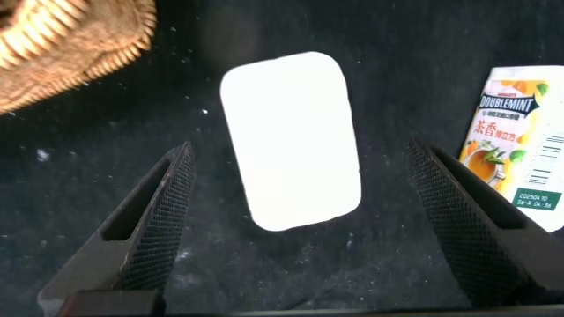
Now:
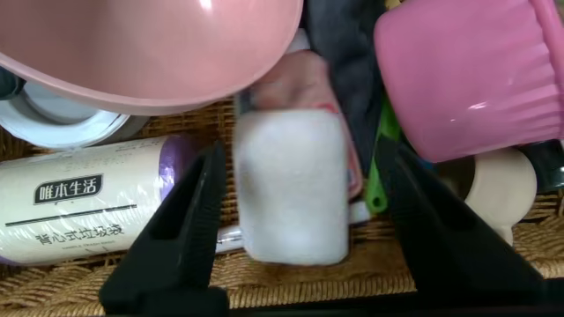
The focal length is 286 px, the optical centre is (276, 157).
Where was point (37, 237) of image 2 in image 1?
out of view
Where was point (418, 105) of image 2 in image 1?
out of view
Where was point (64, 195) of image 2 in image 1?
out of view
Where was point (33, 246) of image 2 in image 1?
out of view
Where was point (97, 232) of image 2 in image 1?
out of view
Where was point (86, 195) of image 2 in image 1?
out of view
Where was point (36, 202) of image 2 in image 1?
out of view
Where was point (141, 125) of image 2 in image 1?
out of view
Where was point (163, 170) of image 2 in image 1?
out of view
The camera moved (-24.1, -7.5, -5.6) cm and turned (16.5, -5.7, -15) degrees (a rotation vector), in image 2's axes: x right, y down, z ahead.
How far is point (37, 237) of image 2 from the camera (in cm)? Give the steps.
In image 1: out of view, so can't triangulate
Depth ≈ 14.4 cm
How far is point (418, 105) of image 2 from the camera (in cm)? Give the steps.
In image 1: out of view, so can't triangulate
Depth ≈ 11.8 cm
